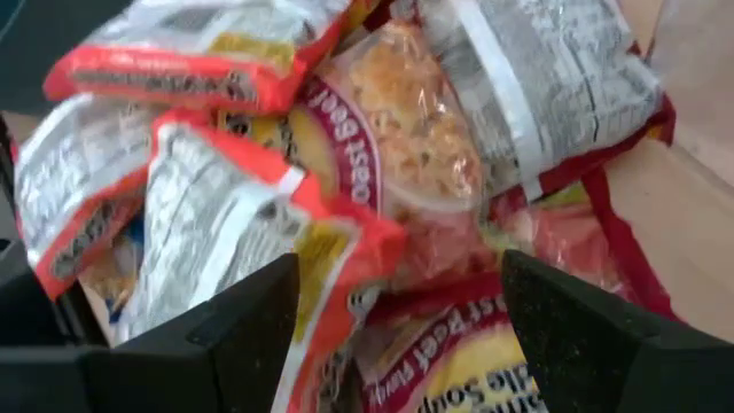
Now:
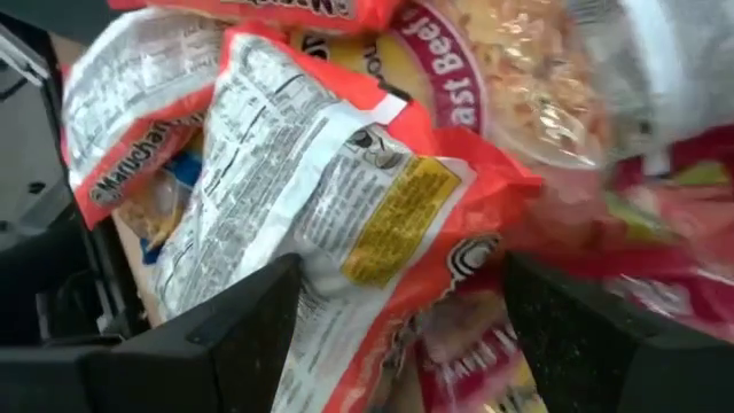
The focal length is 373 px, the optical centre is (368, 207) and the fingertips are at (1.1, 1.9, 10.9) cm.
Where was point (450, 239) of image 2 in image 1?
[347, 286]
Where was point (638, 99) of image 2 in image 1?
[505, 141]
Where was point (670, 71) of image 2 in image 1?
[523, 119]
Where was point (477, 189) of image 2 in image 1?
[362, 244]
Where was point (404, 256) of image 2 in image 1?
[314, 304]
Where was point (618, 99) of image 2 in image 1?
[491, 142]
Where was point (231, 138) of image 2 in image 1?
[165, 217]
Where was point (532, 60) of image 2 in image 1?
[414, 121]
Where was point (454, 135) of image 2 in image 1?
[342, 201]
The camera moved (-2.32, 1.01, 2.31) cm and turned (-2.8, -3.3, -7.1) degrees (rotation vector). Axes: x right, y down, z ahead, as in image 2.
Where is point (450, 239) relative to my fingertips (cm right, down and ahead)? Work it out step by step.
Match in image 1: (347, 286)
Lens distortion: small
Without the rotation = (347, 286) rotated by (2.8, 3.3, 7.1) degrees = (360, 265)
Disparity in x = 360 − 450 = -90 px
Pixels from centre = 360 − 368 = -8 px
Depth = (focal length × move right − pixels from centre × move ahead) ÷ disparity = (373 × (-2.32) − (-8) × 2.31) ÷ (-90) = (-865.36 − (-18.48)) ÷ (-90) = -846.88 ÷ (-90) = 9.4 cm
Right of the camera = (x − centre x) × depth ÷ focal length = (450 − 368) × 9.4 ÷ 373 = 2.1 cm
Down from the camera = (y − centre y) × depth ÷ focal length = (239 − 207) × 9.4 ÷ 373 = 0.8 cm
From the fingertips = (right, down, depth) − fingertips = (2.1, 0.8, 9.4) − (1.1, 1.9, 10.9) = (1.0, -1.1, -1.5) cm
Is that point where the fingertips would close? maybe
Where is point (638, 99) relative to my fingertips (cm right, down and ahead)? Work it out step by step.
Match in image 1: (505, 141)
Lens distortion: small
Without the rotation = (505, 141) rotated by (2.8, 3.3, 7.1) degrees = (540, 140)
Disparity in x = 540 − 638 = -98 px
Pixels from centre = 540 − 368 = 172 px
Depth = (focal length × move right − pixels from centre × move ahead) ÷ disparity = (373 × (-2.32) − 172 × 2.31) ÷ (-98) = (-865.36 − 397.32) ÷ (-98) = -1262.68 ÷ (-98) = 12.9 cm
Right of the camera ≈ 9.5 cm
Down from the camera ≈ -3.8 cm
From the fingertips = (right, down, depth) − fingertips = (9.5, -3.8, 12.9) − (1.1, 1.9, 10.9) = (8.4, -5.7, 2.0) cm
Is that point where the fingertips would close? no
